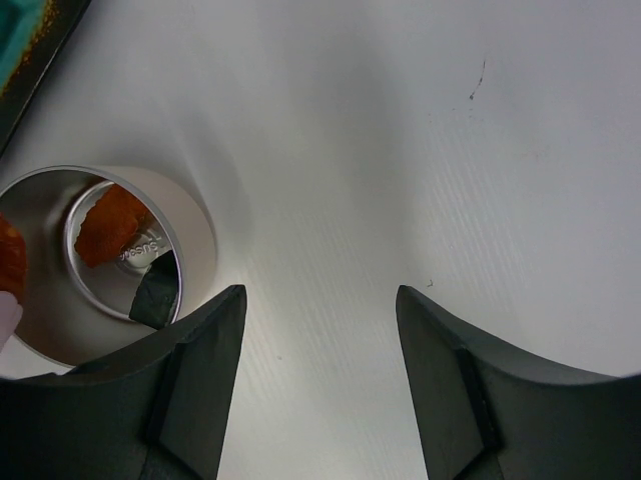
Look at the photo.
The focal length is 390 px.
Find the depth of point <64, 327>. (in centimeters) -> 24.4 centimetres
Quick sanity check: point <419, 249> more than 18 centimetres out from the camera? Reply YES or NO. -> YES
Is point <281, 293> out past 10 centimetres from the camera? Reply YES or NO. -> YES
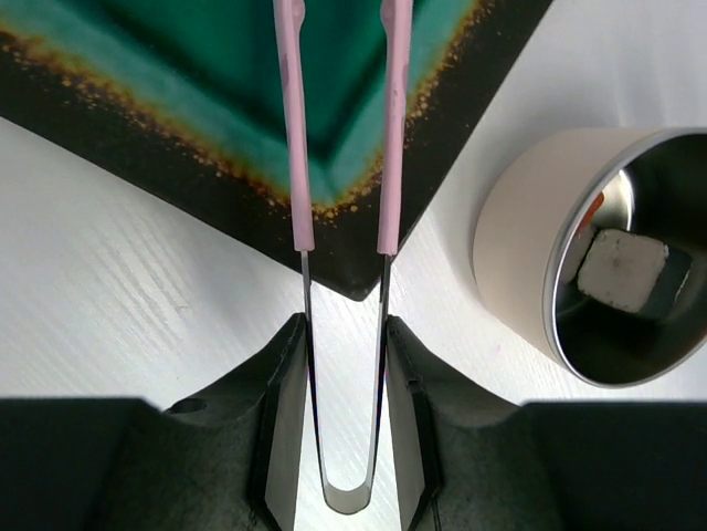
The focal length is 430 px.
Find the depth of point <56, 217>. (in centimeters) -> 16.3 centimetres
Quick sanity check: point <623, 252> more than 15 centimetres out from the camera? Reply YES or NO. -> YES
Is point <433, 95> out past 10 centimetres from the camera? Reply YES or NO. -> YES
